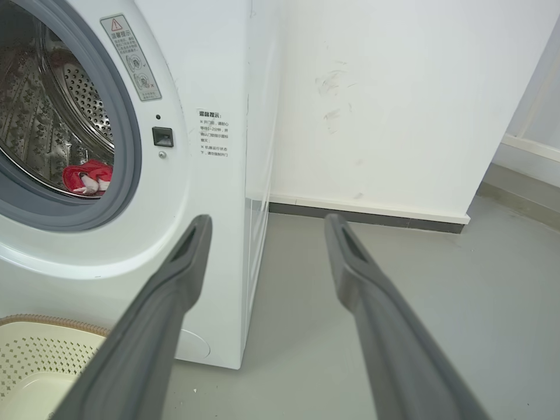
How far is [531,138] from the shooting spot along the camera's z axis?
120.4cm

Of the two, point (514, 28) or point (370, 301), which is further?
point (514, 28)

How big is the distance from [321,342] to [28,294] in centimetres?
58.5

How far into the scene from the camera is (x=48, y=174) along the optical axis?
0.596 m

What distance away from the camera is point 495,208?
119.4 centimetres

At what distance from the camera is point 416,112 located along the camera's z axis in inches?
32.47

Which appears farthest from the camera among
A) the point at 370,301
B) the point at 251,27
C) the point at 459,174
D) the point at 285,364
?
the point at 459,174

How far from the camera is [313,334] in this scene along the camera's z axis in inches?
26.03

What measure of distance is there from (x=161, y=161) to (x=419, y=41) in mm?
733

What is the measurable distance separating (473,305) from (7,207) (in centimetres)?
102.2

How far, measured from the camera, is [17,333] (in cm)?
46.4

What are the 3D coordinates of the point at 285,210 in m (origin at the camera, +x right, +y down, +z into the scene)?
(0.018, -0.001, 1.053)

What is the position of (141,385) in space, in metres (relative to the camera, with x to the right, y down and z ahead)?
(-0.028, 0.036, 0.056)

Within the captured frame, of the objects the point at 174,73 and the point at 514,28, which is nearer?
the point at 174,73

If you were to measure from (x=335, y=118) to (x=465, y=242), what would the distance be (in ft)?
2.004

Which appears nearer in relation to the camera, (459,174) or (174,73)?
(174,73)

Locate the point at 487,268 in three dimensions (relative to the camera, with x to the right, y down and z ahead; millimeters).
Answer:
(629, 176, 894)

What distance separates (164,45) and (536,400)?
2.872ft

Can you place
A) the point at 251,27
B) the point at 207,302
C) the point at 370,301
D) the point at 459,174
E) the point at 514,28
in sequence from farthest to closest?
the point at 459,174 → the point at 514,28 → the point at 207,302 → the point at 251,27 → the point at 370,301

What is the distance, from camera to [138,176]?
34.9 cm

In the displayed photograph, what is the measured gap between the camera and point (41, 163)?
0.595 metres

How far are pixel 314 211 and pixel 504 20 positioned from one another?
71.4 cm

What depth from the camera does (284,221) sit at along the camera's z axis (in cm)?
101.8
